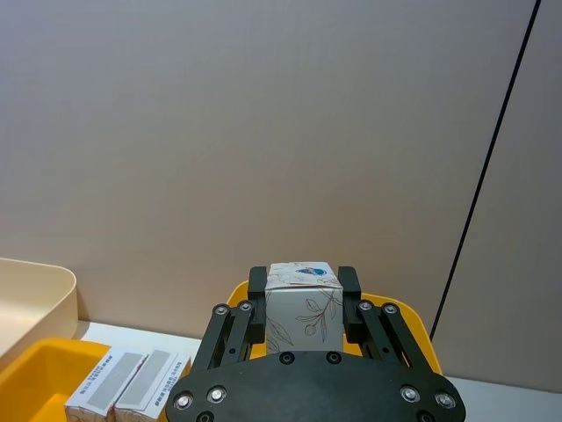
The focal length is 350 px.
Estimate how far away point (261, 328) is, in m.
0.152
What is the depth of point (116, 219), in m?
0.414
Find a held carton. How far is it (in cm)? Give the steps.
Location: (303, 309)
Opposite edges: (266, 308), (341, 305)
Apparent size = √((341 - 266)² + (308 - 305)²) = 75 px
True size ≈ 3.4 cm
Depth = focal length · true size / apparent size = 350 · 3.4 / 75 = 15.9 cm
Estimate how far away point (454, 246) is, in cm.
37.3
